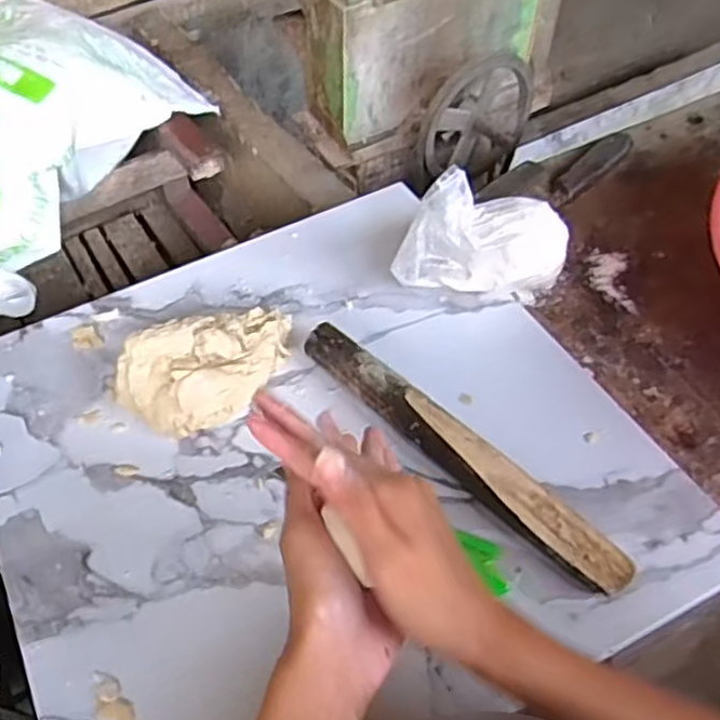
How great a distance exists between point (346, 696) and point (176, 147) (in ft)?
3.079

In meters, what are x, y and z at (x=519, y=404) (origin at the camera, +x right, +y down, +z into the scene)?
(0.127, 0.037, 0.624)

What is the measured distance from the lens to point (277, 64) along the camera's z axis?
1818 millimetres

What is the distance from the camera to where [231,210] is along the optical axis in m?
1.383

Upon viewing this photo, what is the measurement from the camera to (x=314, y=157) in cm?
120.7

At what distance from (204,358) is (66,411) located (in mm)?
143

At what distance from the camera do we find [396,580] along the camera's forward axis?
317 millimetres

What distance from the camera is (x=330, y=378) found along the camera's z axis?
2.119ft

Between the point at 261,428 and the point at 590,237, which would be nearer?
the point at 261,428

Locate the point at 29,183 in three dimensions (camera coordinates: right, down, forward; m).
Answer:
(-0.466, -0.247, 1.008)

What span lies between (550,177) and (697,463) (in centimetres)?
35.2

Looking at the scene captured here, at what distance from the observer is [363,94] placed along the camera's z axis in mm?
1088

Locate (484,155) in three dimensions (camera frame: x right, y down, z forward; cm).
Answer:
(18.5, -31.4, 117.1)

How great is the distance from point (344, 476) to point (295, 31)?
987 mm

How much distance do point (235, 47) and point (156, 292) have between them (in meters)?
1.265

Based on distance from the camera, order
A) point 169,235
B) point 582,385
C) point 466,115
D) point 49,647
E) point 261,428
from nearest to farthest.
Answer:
point 261,428 → point 49,647 → point 582,385 → point 466,115 → point 169,235

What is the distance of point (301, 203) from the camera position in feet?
3.832

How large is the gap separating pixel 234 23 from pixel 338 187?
76.6cm

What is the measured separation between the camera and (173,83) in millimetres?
1205

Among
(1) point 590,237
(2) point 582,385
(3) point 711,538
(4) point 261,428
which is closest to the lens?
(4) point 261,428

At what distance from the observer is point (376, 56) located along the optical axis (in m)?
1.052

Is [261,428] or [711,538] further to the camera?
[711,538]

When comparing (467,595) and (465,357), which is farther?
(465,357)
